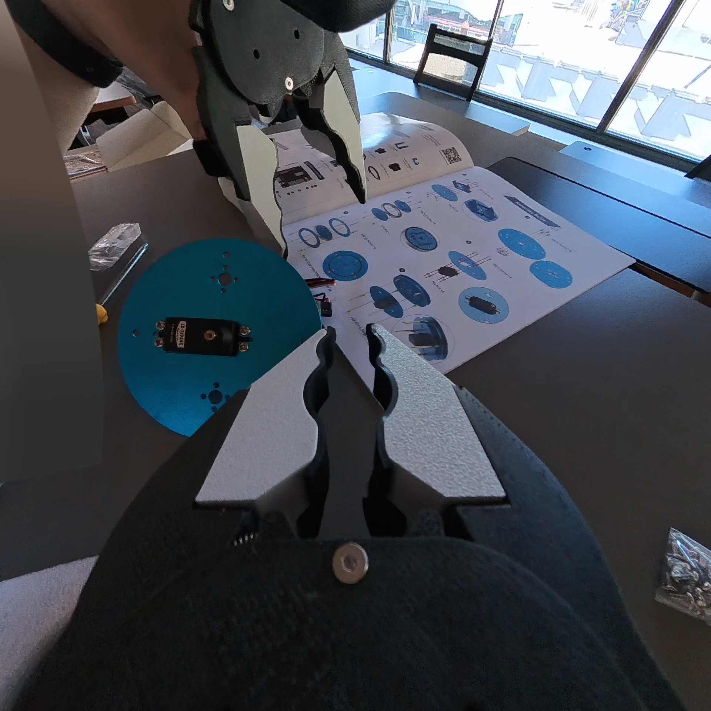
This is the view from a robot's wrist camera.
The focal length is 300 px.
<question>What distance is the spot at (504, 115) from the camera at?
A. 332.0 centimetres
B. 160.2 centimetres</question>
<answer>B. 160.2 centimetres</answer>
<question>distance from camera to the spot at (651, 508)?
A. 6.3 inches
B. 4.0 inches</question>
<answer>A. 6.3 inches</answer>
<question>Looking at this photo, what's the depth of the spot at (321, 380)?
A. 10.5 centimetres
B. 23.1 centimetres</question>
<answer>A. 10.5 centimetres</answer>
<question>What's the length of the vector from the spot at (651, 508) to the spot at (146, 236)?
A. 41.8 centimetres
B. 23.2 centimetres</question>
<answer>A. 41.8 centimetres</answer>
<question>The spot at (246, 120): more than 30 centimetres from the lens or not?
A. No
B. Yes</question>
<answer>A. No</answer>
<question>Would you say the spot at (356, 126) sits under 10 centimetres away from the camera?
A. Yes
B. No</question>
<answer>B. No</answer>
